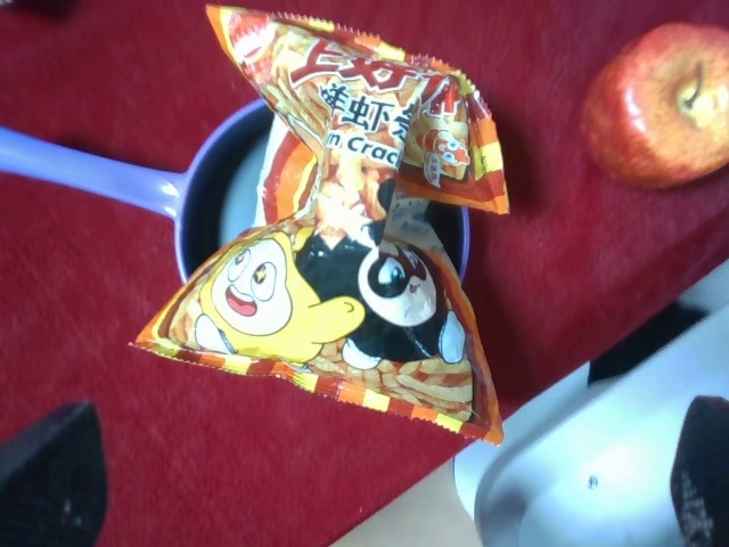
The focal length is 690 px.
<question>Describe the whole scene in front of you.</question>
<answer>A crumpled snack bag with cartoon characters and Chinese writing rests on a round pan with a purple-blue handle. The pan sits on a deep red cloth, with a red and yellow apple at the upper right. Dark gripper tips show at the left and right edges, and a white object lies at the lower right.</answer>
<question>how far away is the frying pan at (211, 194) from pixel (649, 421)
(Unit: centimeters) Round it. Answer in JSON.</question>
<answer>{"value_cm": 38}</answer>
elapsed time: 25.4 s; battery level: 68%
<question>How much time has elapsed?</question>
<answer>25.4 seconds have elapsed.</answer>
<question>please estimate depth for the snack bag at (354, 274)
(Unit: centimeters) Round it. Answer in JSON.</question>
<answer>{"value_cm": 25}</answer>
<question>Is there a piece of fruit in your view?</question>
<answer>Yes, an apple.</answer>
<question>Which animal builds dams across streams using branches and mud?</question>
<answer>The beaver.</answer>
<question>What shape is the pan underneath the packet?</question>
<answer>The pan is round.</answer>
